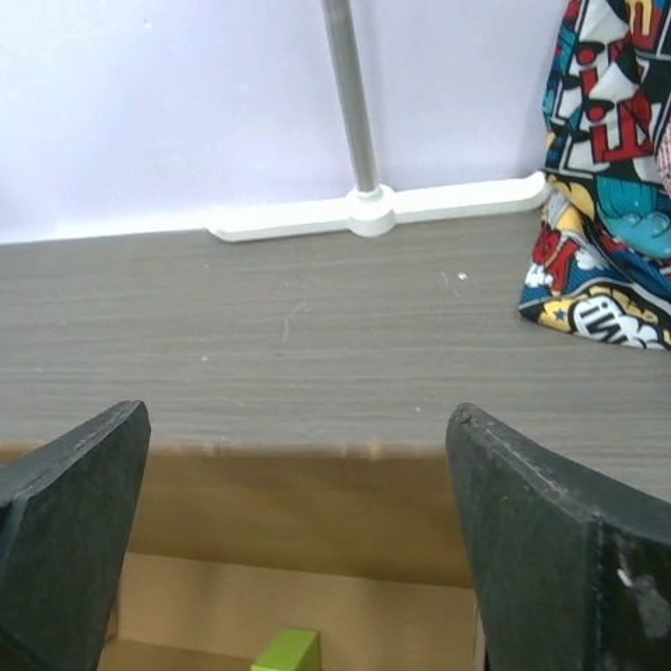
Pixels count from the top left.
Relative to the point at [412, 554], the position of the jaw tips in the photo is higher.
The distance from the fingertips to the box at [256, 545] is 22.8 cm.
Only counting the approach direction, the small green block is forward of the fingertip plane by 1.2 cm.
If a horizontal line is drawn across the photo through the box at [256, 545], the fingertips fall above it.
